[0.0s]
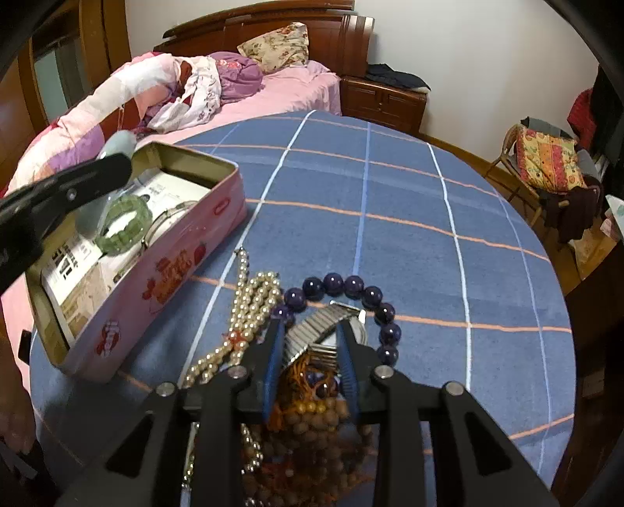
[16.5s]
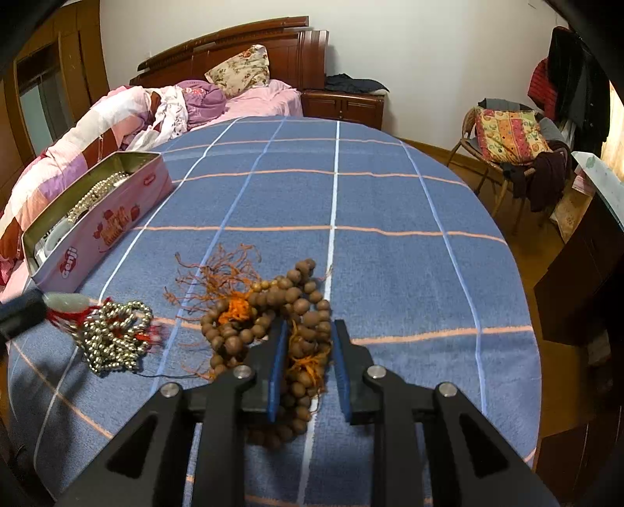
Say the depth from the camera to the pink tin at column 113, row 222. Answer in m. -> 0.185 meters
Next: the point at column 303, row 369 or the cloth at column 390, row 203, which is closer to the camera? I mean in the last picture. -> the point at column 303, row 369
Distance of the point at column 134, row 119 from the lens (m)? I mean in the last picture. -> 0.673 meters
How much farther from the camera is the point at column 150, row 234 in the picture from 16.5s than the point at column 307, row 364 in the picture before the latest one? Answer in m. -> 0.075 meters
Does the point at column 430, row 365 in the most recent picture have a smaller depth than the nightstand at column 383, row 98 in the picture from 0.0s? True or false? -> true
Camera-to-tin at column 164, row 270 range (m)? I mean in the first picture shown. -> 0.140 meters
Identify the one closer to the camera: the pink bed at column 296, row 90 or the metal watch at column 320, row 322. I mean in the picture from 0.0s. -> the metal watch
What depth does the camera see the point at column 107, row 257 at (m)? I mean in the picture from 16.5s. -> 0.180 meters
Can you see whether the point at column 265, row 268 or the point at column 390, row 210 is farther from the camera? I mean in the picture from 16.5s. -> the point at column 390, row 210
